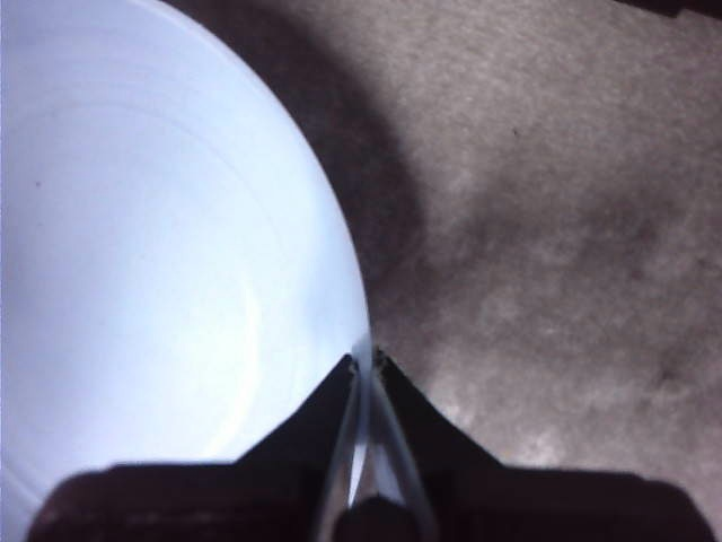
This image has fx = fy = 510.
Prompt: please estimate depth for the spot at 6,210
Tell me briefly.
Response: Estimated at 16.0 centimeters.

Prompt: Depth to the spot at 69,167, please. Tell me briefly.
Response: It's 15.3 centimeters away.

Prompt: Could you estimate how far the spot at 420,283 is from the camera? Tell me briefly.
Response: It's roughly 14.2 centimeters from the lens.

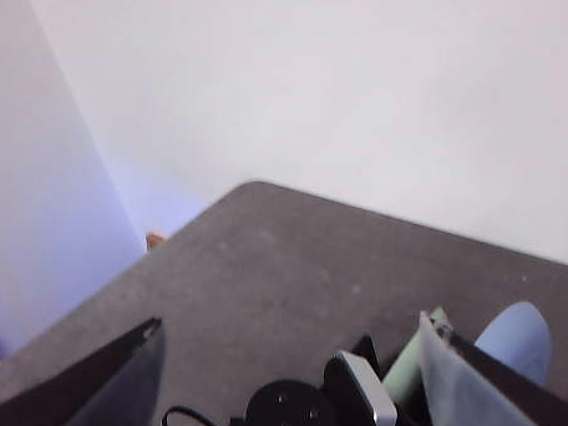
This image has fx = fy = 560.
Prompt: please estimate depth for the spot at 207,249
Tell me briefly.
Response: Estimated at 109.2 centimeters.

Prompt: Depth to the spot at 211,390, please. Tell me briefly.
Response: It's 81.3 centimeters away.

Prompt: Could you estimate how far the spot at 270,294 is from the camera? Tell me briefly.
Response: It's roughly 95.3 centimeters from the lens.

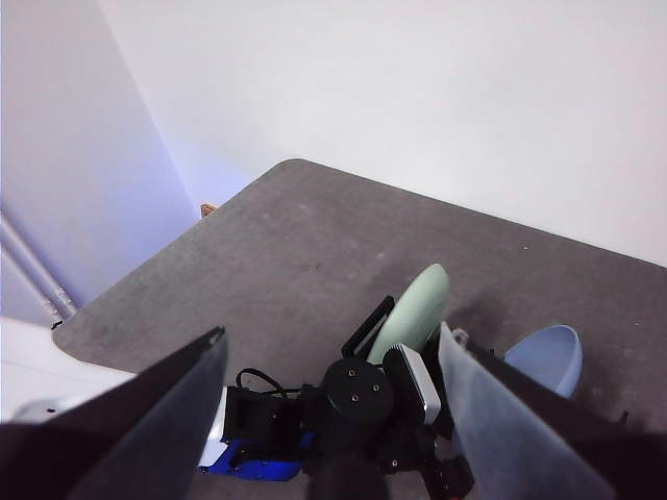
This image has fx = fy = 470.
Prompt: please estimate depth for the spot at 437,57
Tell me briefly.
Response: Estimated at 79.9 centimeters.

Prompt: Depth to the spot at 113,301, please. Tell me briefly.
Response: It's 91.5 centimeters away.

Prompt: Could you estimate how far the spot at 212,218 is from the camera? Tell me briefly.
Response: It's roughly 106.8 centimeters from the lens.

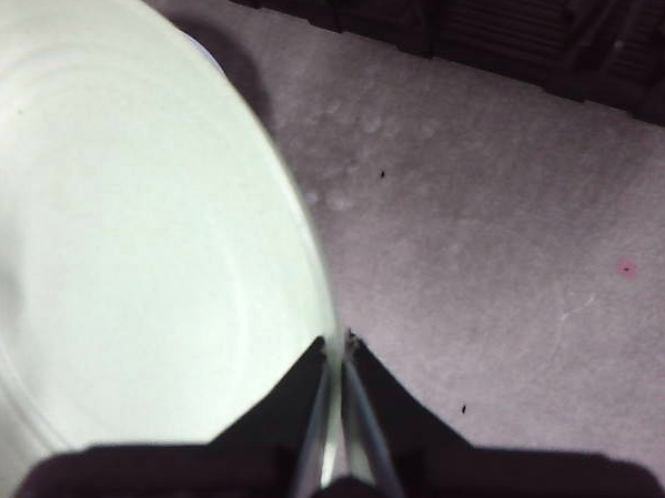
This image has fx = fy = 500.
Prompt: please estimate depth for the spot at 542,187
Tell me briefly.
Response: Estimated at 30.9 centimeters.

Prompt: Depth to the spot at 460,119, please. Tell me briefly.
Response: It's 32.3 centimeters away.

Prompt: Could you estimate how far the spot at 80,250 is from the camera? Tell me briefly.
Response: It's roughly 16.3 centimeters from the lens.

